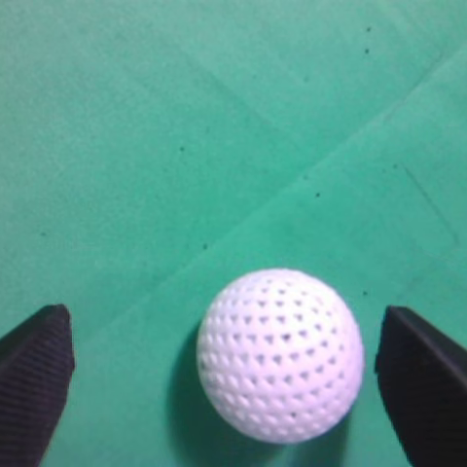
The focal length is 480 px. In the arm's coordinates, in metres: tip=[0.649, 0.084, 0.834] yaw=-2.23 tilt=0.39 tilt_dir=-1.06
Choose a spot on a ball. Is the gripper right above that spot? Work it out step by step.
Ball: at (280, 356)
Going straight down, the gripper lands at: (229, 342)
Gap right in the picture ≈ 0.007 m
Gap up in the picture ≈ 0.003 m
Picture right, in the arm's axes = (cos(yaw), sin(yaw)) = (cos(-2.23), sin(-2.23)) = (-0.612, -0.790)
Picture up, in the arm's axes = (-sin(yaw), cos(yaw)) = (0.790, -0.612)
Move = gap right × picture right + gap up × picture up = 0.007 × (-0.612, -0.790) + 0.003 × (0.790, -0.612) = (-0.002, -0.007) m
New position = tip + move = (0.649, 0.084) + (-0.002, -0.007) = (0.647, 0.077) m
Length of the move = √((-0.002)² + (-0.007)²) = 0.007 m
Lined up (within 0.02 m)? 0.007 < 0.02, so yes
